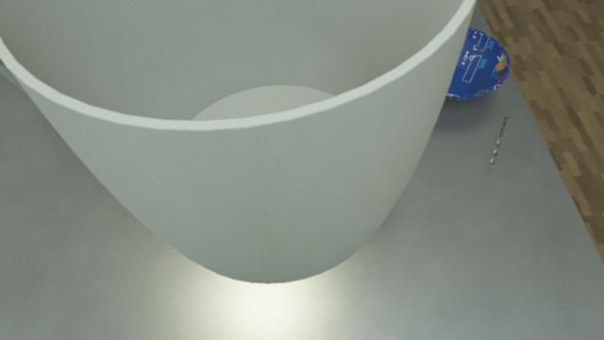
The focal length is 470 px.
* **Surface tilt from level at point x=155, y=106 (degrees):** 81
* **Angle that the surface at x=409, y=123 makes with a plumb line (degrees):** 1
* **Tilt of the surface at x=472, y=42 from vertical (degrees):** 41
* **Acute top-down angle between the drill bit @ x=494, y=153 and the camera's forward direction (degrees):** 30
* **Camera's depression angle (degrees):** 56
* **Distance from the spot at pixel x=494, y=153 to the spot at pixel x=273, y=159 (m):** 0.27
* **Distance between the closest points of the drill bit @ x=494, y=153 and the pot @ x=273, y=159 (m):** 0.07
